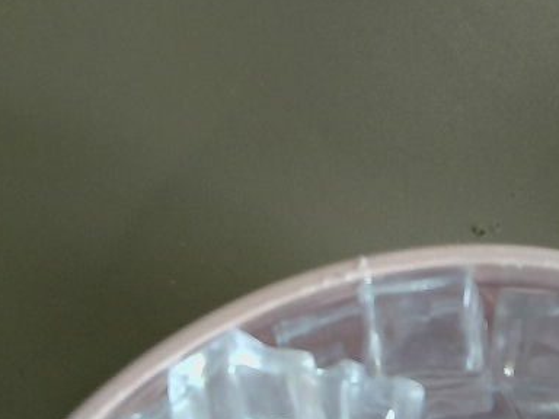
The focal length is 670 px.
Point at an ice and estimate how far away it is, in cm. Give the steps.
Location: (248, 415)
Endpoints: (172, 415), (320, 403)
Apparent span = sqrt((320 - 172)**2 + (415 - 403)**2) = 148 px
Real span ~ 2.9 cm
Depth = focal length * real span / apparent span = 670 * 2.9 / 148 = 13.1 cm
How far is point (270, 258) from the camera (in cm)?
21.2
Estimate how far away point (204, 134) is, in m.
0.209
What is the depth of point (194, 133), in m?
0.209
